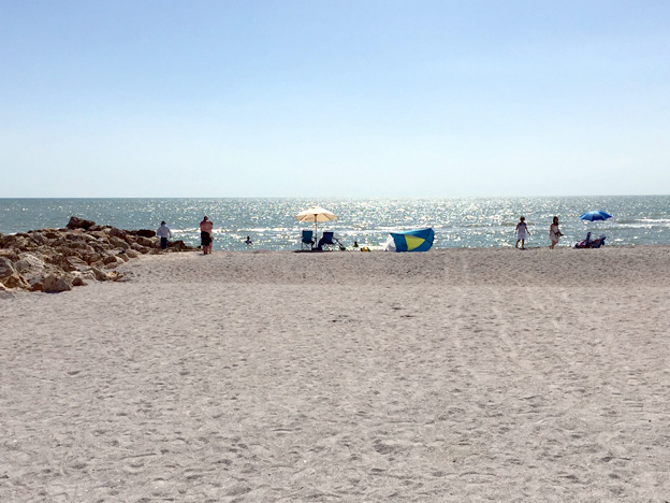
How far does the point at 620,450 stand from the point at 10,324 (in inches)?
368

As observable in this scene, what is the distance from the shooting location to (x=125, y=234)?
24938mm

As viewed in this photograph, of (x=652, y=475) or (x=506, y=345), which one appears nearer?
(x=652, y=475)

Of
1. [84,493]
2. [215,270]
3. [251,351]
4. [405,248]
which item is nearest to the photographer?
[84,493]

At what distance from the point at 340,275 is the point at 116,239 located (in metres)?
10.0

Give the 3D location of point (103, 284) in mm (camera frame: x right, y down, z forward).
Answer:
(-5749, 816, 14674)

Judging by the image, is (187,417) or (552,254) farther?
(552,254)

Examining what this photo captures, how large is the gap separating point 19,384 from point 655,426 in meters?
6.69

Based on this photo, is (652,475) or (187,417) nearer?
(652,475)

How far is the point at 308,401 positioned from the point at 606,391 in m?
3.18

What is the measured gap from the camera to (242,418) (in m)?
5.72

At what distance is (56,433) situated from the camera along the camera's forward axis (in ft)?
17.6

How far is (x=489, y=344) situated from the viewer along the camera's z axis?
8.56m

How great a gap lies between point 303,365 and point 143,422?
7.97 feet

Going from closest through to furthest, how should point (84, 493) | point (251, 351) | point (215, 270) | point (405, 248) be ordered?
point (84, 493) < point (251, 351) < point (215, 270) < point (405, 248)

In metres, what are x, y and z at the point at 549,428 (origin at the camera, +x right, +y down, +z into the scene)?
(1.93, 1.59, 5.32)

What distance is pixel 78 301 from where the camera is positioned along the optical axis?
12072mm

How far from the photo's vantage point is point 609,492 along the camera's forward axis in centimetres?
411

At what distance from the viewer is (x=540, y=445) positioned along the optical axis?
495cm

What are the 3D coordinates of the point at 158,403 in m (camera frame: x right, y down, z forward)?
(-1.84, 1.59, 6.16)

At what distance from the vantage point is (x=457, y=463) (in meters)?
4.67

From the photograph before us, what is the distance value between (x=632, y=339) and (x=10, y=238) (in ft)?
63.6

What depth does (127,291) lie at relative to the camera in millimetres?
13446
